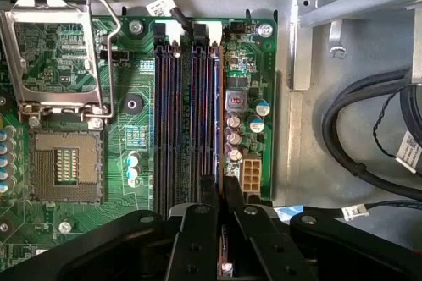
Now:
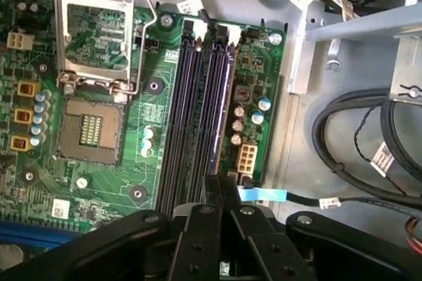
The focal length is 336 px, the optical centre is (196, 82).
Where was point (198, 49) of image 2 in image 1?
[176, 55]
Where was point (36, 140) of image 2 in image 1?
[4, 186]
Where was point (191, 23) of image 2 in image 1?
[163, 25]
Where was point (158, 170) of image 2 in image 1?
[151, 200]
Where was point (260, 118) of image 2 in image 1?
[260, 125]
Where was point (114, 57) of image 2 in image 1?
[82, 77]
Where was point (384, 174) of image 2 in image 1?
[413, 170]
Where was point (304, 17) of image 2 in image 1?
[295, 0]
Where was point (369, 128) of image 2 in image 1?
[389, 119]
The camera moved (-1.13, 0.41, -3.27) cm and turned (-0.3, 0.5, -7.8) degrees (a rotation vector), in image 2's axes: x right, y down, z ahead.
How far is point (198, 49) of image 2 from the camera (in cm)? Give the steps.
Match in image 1: (176, 55)
Lens distortion: small
With the camera's turn undone = (176, 55) rotated by (0.3, -0.5, 7.8) degrees = (177, 51)
Parallax in x = 177 - 198 = -21 px
Pixels from centre = 177 - 196 = -19 px
Depth = (focal length * move right - pixels from centre * move ahead) / parallax = (336 * (-1.13) - (-19) * (-3.27)) / (-21) = (-379.68 - 62.13) / (-21) = -441.81 / (-21) = 21.0 cm
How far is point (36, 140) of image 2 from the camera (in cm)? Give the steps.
Match in image 1: (4, 186)
Lens distortion: small
With the camera's turn undone = (4, 186) rotated by (0.3, -0.5, 7.8) degrees = (-12, 157)
Parallax in x = -12 - 36 = -48 px
Pixels from centre = -12 - 196 = -208 px
Depth = (focal length * move right - pixels from centre * move ahead) / parallax = (336 * (-1.13) - (-208) * (-3.27)) / (-48) = (-379.68 - 680.16) / (-48) = -1059.84 / (-48) = 22.1 cm
